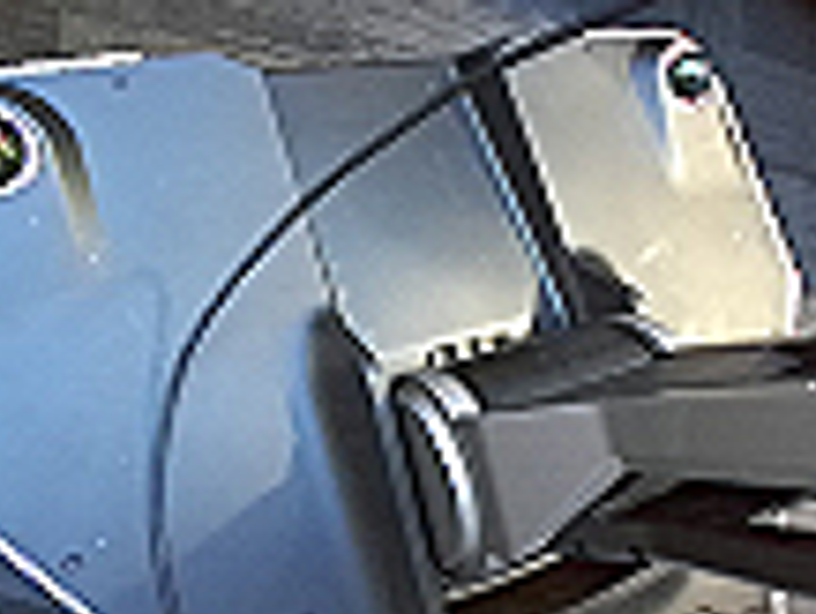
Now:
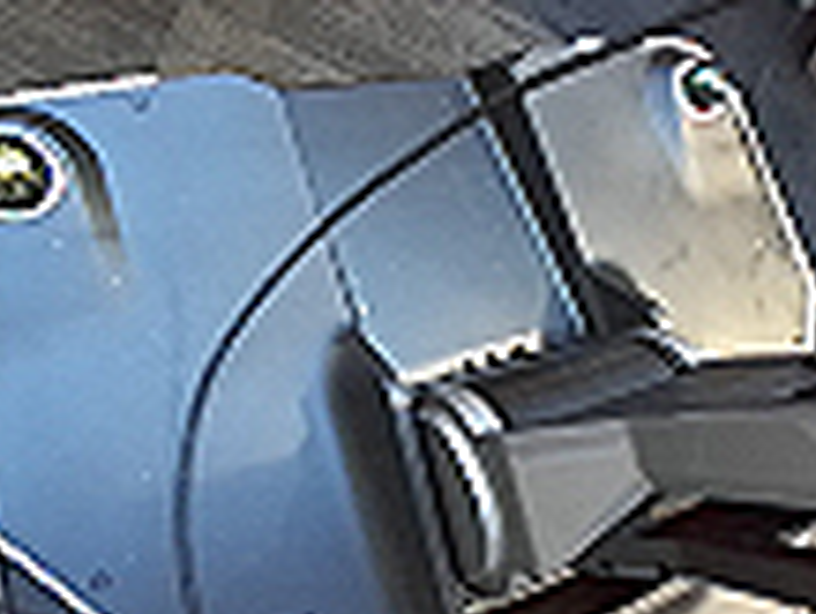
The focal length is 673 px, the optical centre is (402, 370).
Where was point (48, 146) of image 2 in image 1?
moved
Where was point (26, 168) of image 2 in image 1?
moved
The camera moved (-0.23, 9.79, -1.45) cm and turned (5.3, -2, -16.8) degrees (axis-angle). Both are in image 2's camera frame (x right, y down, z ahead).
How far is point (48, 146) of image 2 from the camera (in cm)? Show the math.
In image 1: it moved, so can't triangulate
Depth by eye ≈ 37.7 cm
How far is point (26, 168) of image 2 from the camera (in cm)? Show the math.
In image 1: it moved, so can't triangulate
Depth by eye ≈ 37.2 cm
